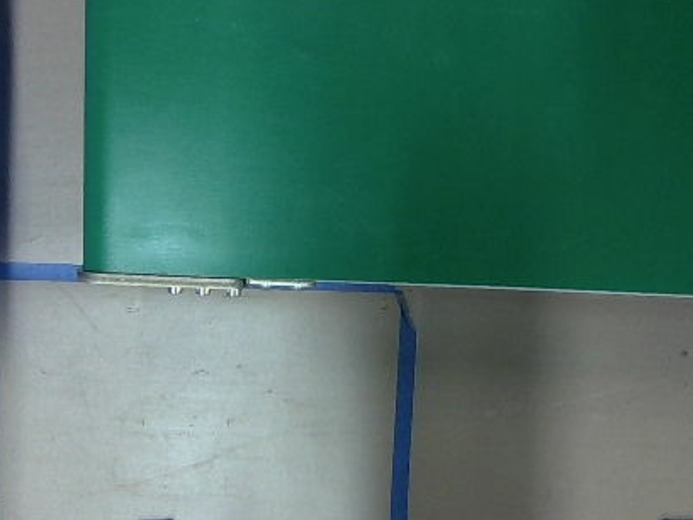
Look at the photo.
Which is further into the scene, point (281, 104) or point (435, 454)?
Point (435, 454)
Which is nearer to us in this shot, point (518, 502) or point (439, 143)?
Point (439, 143)
distance from point (72, 228) to point (213, 473)? Answer in cm.
16.2 centimetres
Tell me the distance between the camera and point (213, 473). Answer in cm.
46.2 centimetres
How far from the camera would you say point (72, 228) is? Answer in cm.
44.8 centimetres
How far does point (371, 449) lie from the point of view of this shot? Answer in cm.
46.0 centimetres
